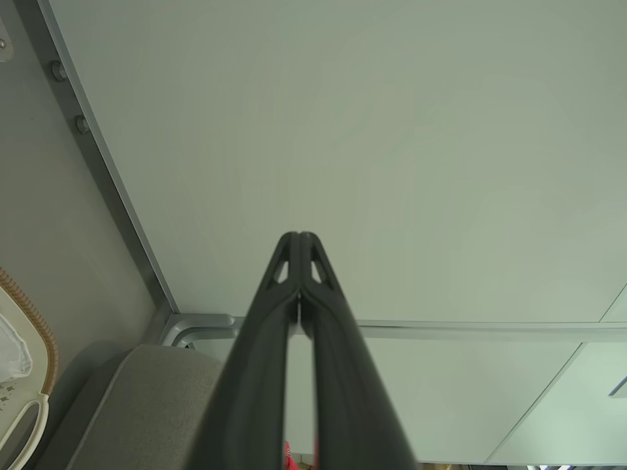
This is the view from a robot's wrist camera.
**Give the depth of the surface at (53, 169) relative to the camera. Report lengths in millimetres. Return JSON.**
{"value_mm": 546}

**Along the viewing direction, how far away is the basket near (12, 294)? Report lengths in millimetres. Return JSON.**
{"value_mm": 336}

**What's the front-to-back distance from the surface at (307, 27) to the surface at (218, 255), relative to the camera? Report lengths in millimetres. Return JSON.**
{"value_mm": 284}

